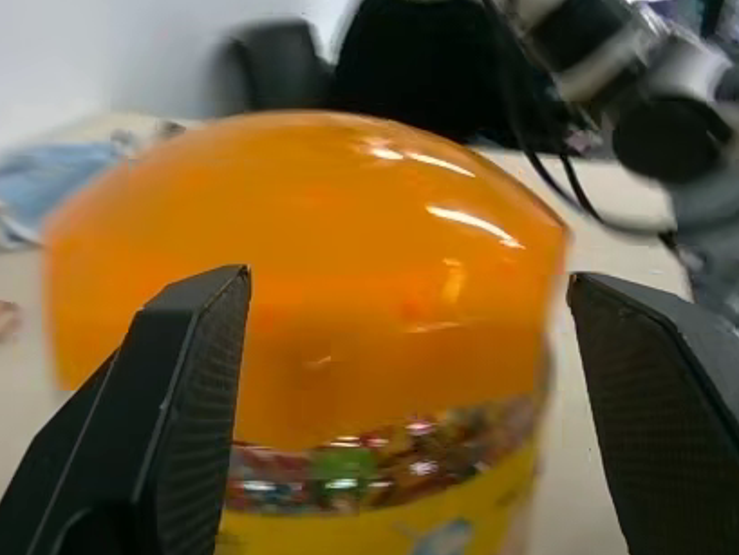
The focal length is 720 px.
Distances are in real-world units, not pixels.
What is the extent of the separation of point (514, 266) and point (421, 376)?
0.034m

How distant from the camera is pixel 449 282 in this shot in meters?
0.146

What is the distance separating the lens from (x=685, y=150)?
35.8 cm

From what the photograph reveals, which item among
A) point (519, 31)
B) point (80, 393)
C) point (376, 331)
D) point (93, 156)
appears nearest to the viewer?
point (80, 393)

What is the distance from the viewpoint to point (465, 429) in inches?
5.86

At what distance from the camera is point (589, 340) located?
0.104 meters

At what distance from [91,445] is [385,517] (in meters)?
0.097

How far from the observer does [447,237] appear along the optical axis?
154 mm

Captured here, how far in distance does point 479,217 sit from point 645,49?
24.3 cm

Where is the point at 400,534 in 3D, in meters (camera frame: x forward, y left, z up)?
(0.153, -0.006, -0.054)

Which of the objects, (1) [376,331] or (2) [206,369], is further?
(1) [376,331]

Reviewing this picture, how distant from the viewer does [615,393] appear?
3.55 inches

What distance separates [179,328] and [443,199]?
98 mm

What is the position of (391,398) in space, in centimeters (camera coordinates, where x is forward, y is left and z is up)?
(13.9, -0.4, -2.3)

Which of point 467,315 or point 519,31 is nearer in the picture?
point 467,315

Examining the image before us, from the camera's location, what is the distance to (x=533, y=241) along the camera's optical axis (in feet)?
0.548

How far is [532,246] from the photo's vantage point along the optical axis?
0.540 feet

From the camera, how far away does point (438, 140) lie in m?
0.194

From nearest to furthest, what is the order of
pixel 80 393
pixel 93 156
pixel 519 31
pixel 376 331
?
pixel 80 393 < pixel 376 331 < pixel 519 31 < pixel 93 156

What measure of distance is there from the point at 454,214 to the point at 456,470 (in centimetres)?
5.5

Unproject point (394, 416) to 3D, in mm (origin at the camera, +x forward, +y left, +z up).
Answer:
(141, -5, -27)

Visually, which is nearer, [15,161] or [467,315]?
[467,315]

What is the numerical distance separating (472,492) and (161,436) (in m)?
0.107
